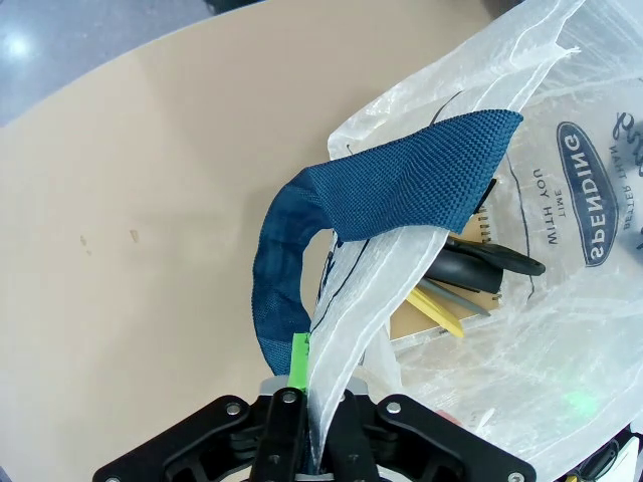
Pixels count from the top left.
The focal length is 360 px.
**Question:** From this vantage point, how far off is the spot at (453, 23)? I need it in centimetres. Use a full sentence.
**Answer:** The spot at (453, 23) sits 38.9 cm from the camera.

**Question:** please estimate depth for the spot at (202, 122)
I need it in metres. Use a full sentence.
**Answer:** From where the picture was taken, the spot at (202, 122) is about 0.358 m away.

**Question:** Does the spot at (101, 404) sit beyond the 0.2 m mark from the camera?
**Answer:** yes

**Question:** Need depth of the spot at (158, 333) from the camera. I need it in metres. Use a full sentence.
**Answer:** The z-distance from the camera to the spot at (158, 333) is 0.351 m.

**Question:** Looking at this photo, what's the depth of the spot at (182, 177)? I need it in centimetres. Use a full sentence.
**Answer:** Seen from the camera, the spot at (182, 177) lies at a depth of 35.7 cm.

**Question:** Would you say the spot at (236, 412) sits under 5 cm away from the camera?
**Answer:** no

